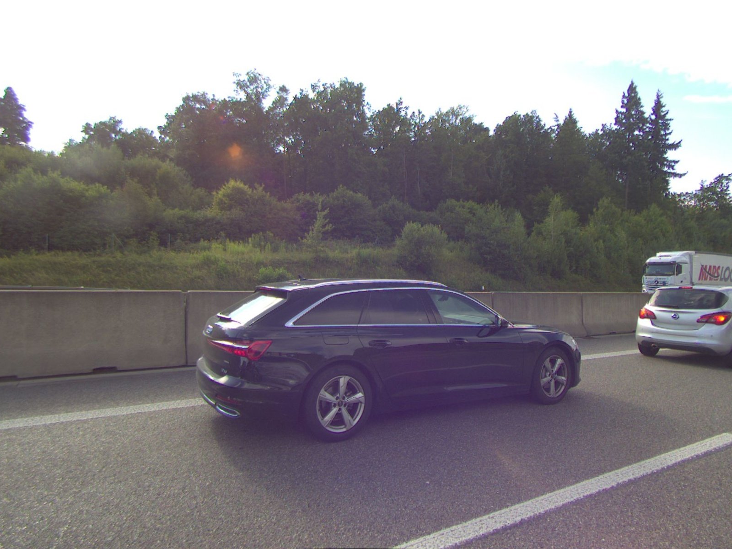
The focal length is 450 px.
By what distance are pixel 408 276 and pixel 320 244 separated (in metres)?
8.75

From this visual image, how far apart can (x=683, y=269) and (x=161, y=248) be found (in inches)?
1610

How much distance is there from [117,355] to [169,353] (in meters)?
0.73

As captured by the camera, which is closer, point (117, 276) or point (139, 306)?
point (139, 306)

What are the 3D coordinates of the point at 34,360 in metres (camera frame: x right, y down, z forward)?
(-4.60, 1.15, 6.17)

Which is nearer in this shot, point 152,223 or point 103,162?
point 152,223

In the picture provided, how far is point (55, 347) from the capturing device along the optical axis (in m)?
6.37

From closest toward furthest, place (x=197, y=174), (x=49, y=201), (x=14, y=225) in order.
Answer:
(x=14, y=225)
(x=49, y=201)
(x=197, y=174)

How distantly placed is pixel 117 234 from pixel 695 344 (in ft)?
117

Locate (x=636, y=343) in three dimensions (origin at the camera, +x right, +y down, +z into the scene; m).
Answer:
(5.59, 1.37, 9.40)

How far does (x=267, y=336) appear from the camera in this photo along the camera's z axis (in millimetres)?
3878

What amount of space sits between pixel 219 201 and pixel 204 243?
1006cm

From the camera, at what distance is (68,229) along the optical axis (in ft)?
102

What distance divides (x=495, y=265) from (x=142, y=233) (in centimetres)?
3114

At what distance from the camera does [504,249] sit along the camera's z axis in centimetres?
4185

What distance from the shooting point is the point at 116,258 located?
26.7 metres

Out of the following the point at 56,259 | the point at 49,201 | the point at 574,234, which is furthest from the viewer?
the point at 574,234

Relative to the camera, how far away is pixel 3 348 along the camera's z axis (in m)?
6.05

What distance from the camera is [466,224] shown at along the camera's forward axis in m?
44.2

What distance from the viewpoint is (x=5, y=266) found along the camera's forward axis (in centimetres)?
2314

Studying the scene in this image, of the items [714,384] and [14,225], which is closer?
[714,384]

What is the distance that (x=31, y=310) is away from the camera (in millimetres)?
6250

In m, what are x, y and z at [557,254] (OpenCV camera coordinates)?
(19.76, -1.97, 46.73)
